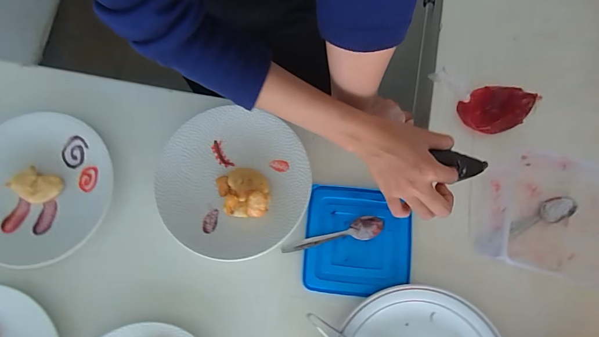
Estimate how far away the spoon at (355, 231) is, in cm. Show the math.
Edges: (282, 248), (380, 232)
Real span parallel to the image plane ≈ 12.8 cm
Apparent span = √((380 − 282)² + (248 − 232)²) = 99 px
Focal length ≈ 360 px
Depth = focal length × real span ÷ apparent span = 360 × 12.8 ÷ 99 = 46.5 cm
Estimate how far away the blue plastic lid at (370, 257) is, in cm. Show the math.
Edges: (357, 187), (357, 296)
Real span parallel to the image plane ≈ 14.1 cm
Apparent span = 296 − 187 = 109 px
Depth = focal length × real span ÷ apparent span = 360 × 14.1 ÷ 109 = 46.6 cm
